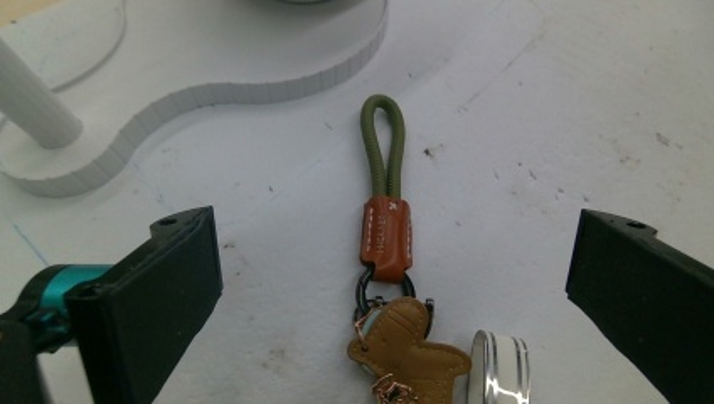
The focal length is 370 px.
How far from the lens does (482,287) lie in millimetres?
170

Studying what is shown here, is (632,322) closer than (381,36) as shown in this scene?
Yes

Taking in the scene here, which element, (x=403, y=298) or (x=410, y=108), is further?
(x=410, y=108)

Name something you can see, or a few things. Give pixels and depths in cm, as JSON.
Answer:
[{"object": "brown leather charm", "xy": [406, 347], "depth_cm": 14.5}, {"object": "keychain", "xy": [386, 244], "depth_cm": 16.2}]

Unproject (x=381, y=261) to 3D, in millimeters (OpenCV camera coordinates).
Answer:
(10, 26, 159)

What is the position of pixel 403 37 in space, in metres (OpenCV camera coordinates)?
(0.031, -0.109, 0.243)

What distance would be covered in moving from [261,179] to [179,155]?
0.046m

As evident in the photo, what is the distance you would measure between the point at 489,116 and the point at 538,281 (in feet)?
0.325

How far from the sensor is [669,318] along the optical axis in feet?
0.226

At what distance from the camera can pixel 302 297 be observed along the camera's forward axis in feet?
0.533

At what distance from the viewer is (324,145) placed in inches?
7.85

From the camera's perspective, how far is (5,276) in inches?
6.22

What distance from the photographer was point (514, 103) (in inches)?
8.80

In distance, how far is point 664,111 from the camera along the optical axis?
9.02 inches

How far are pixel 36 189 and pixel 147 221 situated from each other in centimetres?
5.4

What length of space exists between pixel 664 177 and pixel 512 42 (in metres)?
0.124

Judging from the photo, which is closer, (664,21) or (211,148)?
(211,148)

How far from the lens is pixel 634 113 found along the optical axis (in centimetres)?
22.7
